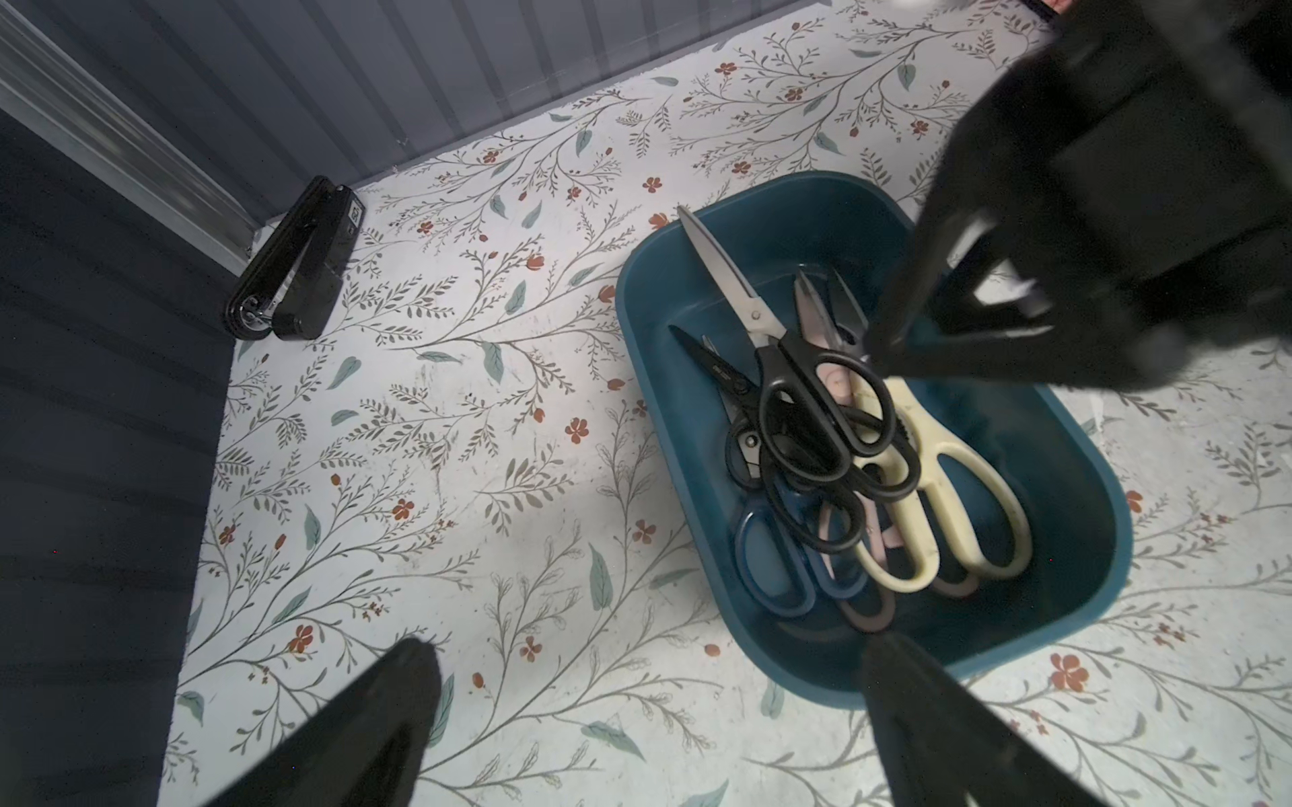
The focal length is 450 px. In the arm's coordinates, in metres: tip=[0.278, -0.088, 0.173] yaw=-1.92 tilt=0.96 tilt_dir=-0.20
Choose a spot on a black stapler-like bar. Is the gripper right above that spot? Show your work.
Black stapler-like bar: at (301, 266)
Going straight down, the gripper lands at: (709, 653)
Error right in the image: about -0.325 m
Error up in the image: about 0.274 m
Image right, in the arm's axes = (cos(yaw), sin(yaw)) = (cos(-1.92), sin(-1.92)) = (-0.342, -0.940)
Image up, in the arm's axes = (-sin(yaw), cos(yaw)) = (0.940, -0.342)
Move = error right * image right + error up * image up = -0.325 * (-0.342, -0.940) + 0.274 * (0.940, -0.342) = (0.369, 0.212) m
Target = tip + move = (0.278, -0.088) + (0.369, 0.212) = (0.647, 0.124) m
Distance to move = sqrt(0.369^2 + 0.212^2) = 0.426 m
Lined up (within 0.02 m)? 0.426 >= 0.02, so no
